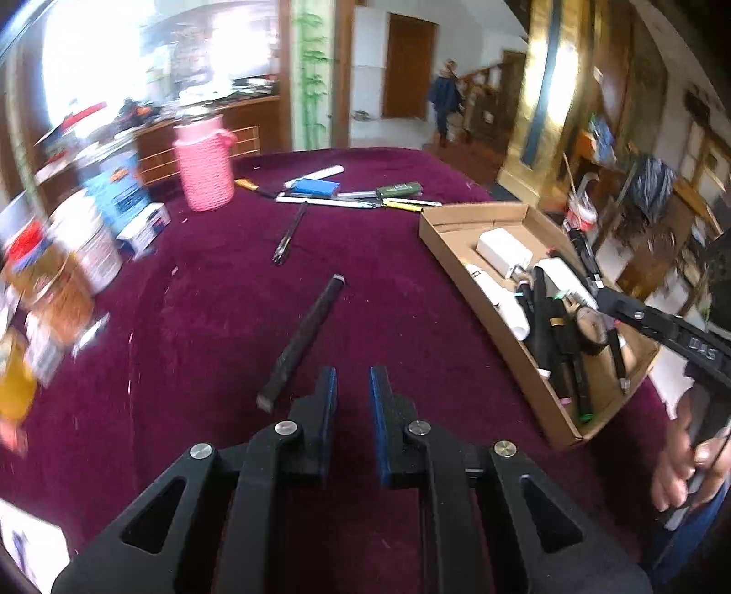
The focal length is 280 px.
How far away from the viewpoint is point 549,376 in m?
0.198

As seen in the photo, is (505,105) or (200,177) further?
(505,105)

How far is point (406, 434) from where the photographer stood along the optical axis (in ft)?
0.247

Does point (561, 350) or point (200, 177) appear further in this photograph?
point (200, 177)

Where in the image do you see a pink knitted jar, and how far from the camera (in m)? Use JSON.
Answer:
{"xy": [204, 169], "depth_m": 0.337}

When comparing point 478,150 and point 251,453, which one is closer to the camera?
point 251,453

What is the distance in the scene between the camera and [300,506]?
0.484 feet

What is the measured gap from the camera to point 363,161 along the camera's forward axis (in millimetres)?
539

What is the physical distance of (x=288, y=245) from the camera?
32.8 cm

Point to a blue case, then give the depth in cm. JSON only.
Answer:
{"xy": [315, 188], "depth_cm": 41.3}

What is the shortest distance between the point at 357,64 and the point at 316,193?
4587 mm

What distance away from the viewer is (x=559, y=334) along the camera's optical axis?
221 mm

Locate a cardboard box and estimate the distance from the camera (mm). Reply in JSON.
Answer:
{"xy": [462, 220], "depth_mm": 352}

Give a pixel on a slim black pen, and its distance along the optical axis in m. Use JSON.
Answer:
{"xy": [290, 233], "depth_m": 0.336}

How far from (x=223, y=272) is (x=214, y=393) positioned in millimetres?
146

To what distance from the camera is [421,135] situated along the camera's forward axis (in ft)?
11.527

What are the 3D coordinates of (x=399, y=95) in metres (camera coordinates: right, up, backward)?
(0.835, 3.506, -3.853)

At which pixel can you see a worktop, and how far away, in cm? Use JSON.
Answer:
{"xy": [411, 293], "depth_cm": 28.5}

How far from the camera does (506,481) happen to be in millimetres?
51

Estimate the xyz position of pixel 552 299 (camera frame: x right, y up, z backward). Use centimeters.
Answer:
(21.8, 0.1, -24.8)

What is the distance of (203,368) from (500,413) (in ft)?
0.829

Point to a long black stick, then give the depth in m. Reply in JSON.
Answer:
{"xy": [302, 343], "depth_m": 0.235}

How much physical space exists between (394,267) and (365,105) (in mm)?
4800
